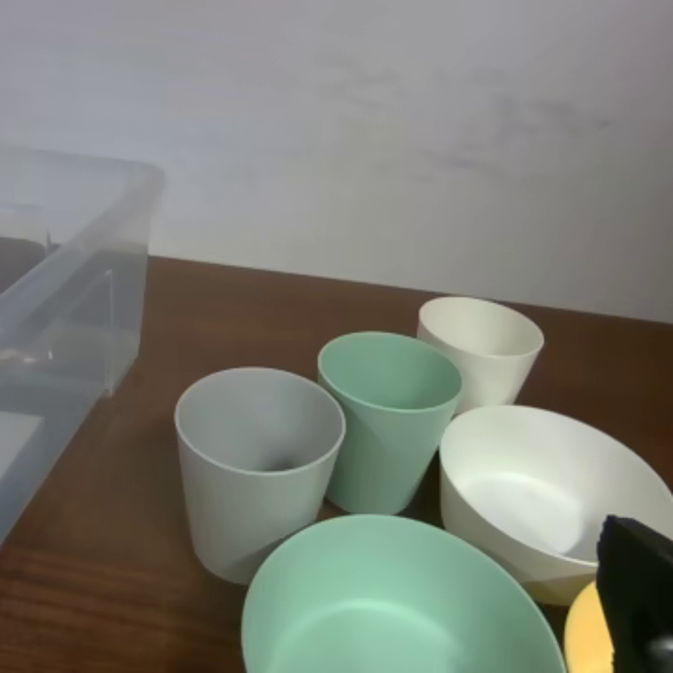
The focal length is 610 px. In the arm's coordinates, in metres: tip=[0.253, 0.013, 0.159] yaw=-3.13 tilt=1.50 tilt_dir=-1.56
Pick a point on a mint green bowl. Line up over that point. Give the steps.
Mint green bowl: pixel (378, 597)
Spot straight below the gripper: below the picture
Gap right in the picture: about 0.061 m
Gap up in the picture: about 0.120 m
Picture right, in the arm's axes = (cos(yaw), sin(yaw)) = (cos(-3.13), sin(-3.13)) = (-1.000, -0.012)
Picture up, in the arm's axes = (-sin(yaw), cos(yaw)) = (0.012, -1.000)
Move = gap right * picture right + gap up * picture up = 0.061 * (-1.000, -0.012) + 0.120 * (0.012, -1.000) = (-0.060, -0.121) m
Target = tip + move = (0.253, 0.013) + (-0.060, -0.121) = (0.193, -0.108) m
Length of the move = sqrt((-0.060)^2 + (-0.121)^2) = 0.135 m
Lined up already (within 0.02 m)? 0.135 >= 0.02, so no
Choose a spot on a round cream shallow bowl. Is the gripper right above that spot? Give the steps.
Round cream shallow bowl: pixel (539, 475)
Spot straight below the gripper: below the picture
Gap right in the picture: about 0.173 m
Gap up in the picture: about 0.217 m
Picture right, in the arm's axes = (cos(yaw), sin(yaw)) = (cos(-3.13), sin(-3.13)) = (-1.000, -0.012)
Picture up, in the arm's axes = (-sin(yaw), cos(yaw)) = (0.012, -1.000)
Move = gap right * picture right + gap up * picture up = 0.173 * (-1.000, -0.012) + 0.217 * (0.012, -1.000) = (-0.170, -0.219) m
Target = tip + move = (0.253, 0.013) + (-0.170, -0.219) = (0.083, -0.206) m
Length of the move = sqrt((-0.170)^2 + (-0.219)^2) = 0.277 m
Lined up (within 0.02 m)? 0.277 >= 0.02, so no
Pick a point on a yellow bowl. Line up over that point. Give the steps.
Yellow bowl: pixel (586, 642)
Spot straight below the gripper: below the picture
Gap right in the picture: about 0.132 m
Gap up in the picture: about 0.082 m
Picture right, in the arm's axes = (cos(yaw), sin(yaw)) = (cos(-3.13), sin(-3.13)) = (-1.000, -0.012)
Picture up, in the arm's axes = (-sin(yaw), cos(yaw)) = (0.012, -1.000)
Move = gap right * picture right + gap up * picture up = 0.132 * (-1.000, -0.012) + 0.082 * (0.012, -1.000) = (-0.131, -0.084) m
Target = tip + move = (0.253, 0.013) + (-0.131, -0.084) = (0.122, -0.071) m
Length of the move = sqrt((-0.131)^2 + (-0.084)^2) = 0.156 m
Lined up already (within 0.02 m)? 0.156 >= 0.02, so no
